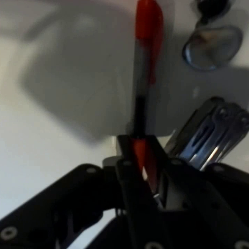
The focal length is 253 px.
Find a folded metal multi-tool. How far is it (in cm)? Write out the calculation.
Location: (211, 131)
Edge pixels: (191, 116), (229, 152)
Span in pixels = √((229 − 191)² + (152 − 116)²) = 52 px
Physical span ≈ 3.3 cm
Distance = focal length × physical span / span in pixels = 253 × 3.3 / 52 = 16.1 cm
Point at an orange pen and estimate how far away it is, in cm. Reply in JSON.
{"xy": [141, 69], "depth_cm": 15.2}
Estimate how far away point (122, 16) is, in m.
0.145
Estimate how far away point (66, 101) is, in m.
0.168
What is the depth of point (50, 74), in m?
0.160
